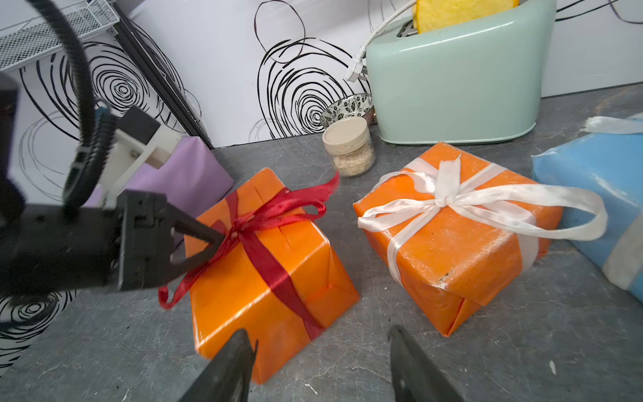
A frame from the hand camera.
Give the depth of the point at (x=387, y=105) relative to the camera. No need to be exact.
I'd estimate 40 cm.
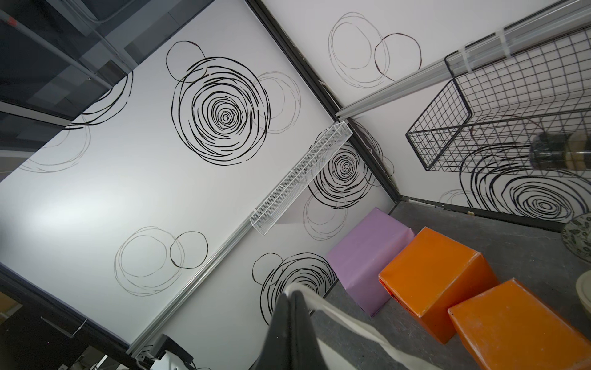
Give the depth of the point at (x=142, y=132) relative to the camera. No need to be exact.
I'd estimate 62 cm.
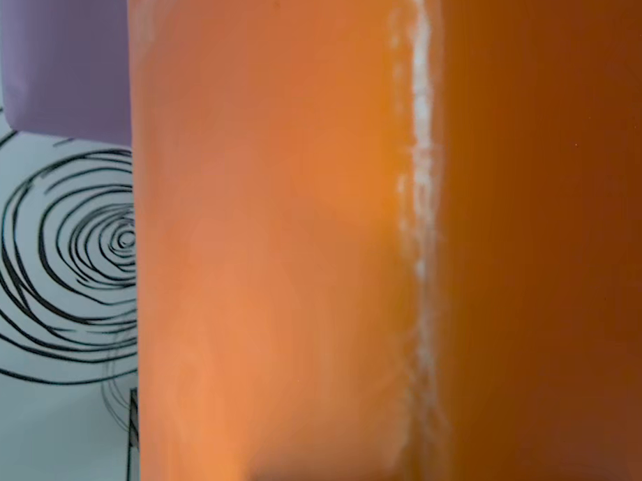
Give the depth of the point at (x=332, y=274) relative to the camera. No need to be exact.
I'd estimate 7 cm.
